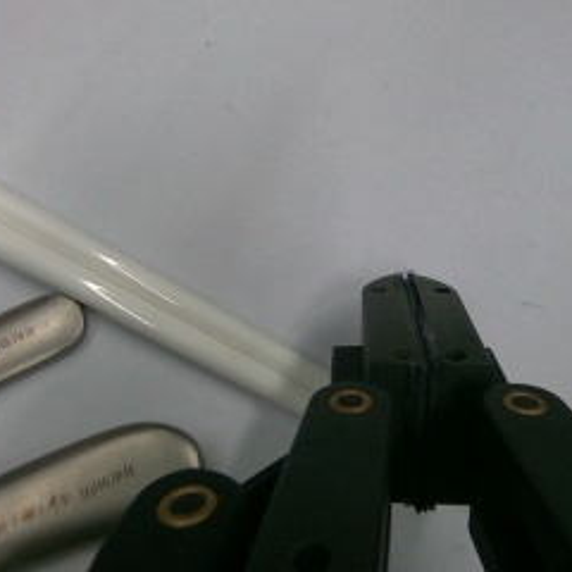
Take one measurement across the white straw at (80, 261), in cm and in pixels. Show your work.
Physical size ≈ 1.3 cm
Endpoints: (64, 293), (94, 238)
Size in the image = √((94 − 64)² + (293 − 238)²) = 63 px
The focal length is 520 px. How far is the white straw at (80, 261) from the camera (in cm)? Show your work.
Distance = focal length × physical size ÷ size in the image = 520 × 1.3 ÷ 63 = 10.7 cm
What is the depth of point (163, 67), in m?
0.135
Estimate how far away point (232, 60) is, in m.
0.139
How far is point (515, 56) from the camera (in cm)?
15.7
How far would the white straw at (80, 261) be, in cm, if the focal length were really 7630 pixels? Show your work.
Distance = focal length × physical size ÷ size in the image = 7630 × 1.3 ÷ 63 = 157.4 cm
